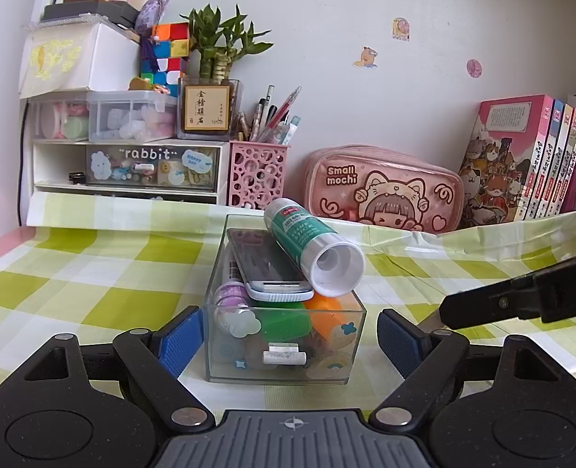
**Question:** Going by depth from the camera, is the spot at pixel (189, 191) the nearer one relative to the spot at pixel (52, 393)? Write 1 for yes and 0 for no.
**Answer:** 0

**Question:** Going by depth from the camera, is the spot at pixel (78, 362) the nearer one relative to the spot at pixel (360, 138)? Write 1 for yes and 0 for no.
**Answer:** 1

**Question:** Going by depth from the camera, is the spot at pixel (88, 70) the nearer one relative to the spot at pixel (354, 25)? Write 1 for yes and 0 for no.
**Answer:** 1

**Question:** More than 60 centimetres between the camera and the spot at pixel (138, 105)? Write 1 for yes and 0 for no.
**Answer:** 0

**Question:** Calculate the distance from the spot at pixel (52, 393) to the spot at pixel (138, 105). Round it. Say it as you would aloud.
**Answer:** thirty-one centimetres

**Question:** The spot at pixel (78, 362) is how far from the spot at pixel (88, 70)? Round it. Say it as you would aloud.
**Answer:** thirty centimetres

